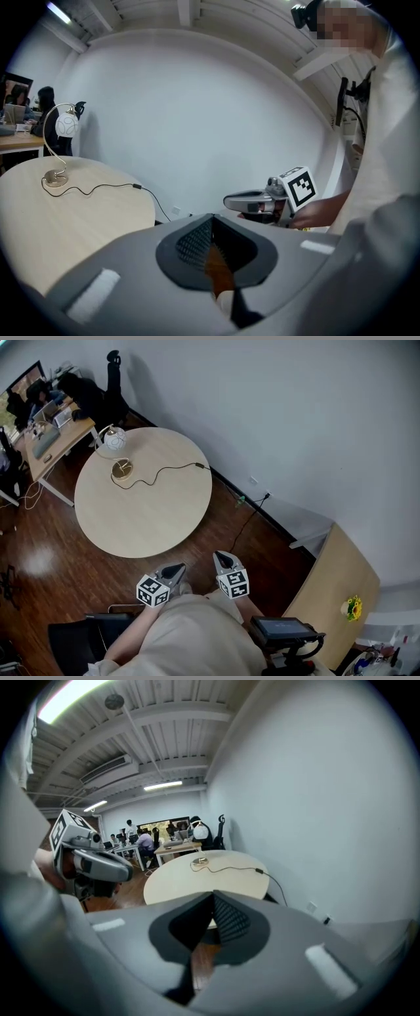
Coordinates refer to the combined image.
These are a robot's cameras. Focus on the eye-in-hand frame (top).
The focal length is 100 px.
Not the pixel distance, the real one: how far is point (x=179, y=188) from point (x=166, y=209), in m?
0.330m
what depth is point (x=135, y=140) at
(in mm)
928mm
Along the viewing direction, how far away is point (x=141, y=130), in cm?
92.1cm
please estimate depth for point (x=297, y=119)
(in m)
1.078m
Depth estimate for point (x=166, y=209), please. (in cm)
107.6cm
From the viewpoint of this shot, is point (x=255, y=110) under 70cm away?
no
